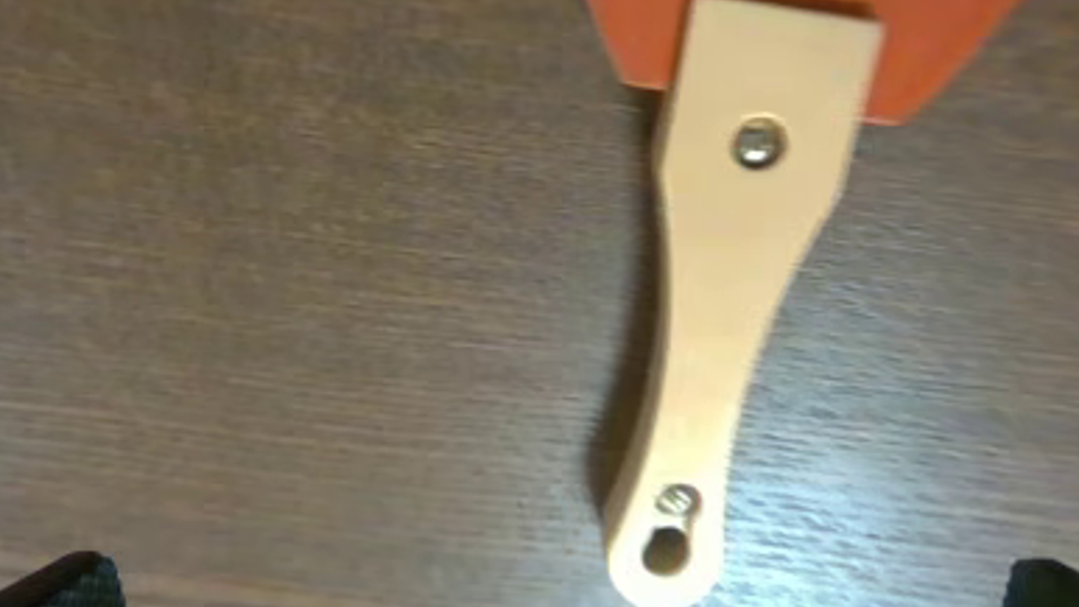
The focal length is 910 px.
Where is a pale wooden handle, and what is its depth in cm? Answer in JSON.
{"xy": [775, 60], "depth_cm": 15.9}
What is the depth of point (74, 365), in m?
0.194
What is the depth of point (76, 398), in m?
0.197
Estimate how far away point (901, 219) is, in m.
0.187
